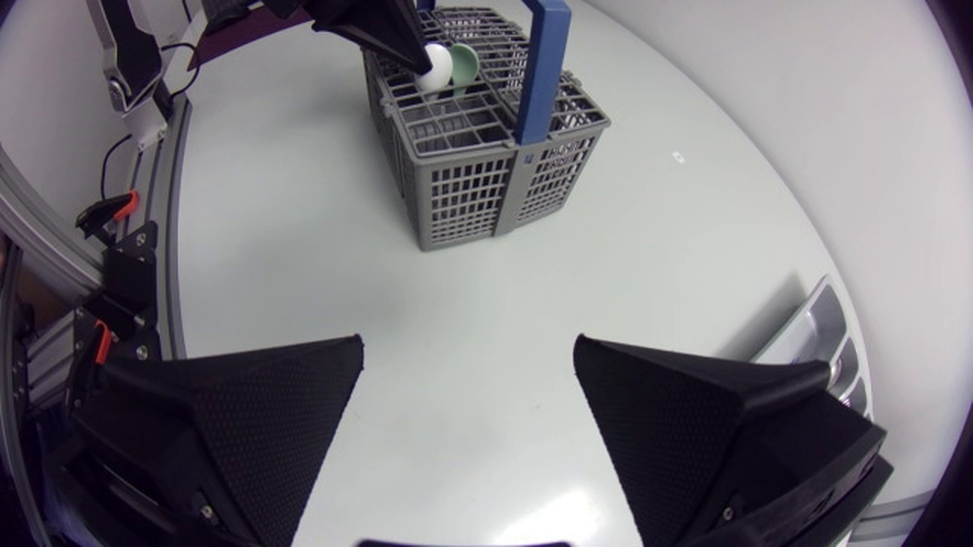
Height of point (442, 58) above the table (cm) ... 14.3
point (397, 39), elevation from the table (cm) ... 16.0
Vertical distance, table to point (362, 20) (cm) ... 17.5
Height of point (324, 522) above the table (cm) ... 0.0
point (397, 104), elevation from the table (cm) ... 11.6
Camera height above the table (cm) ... 26.4
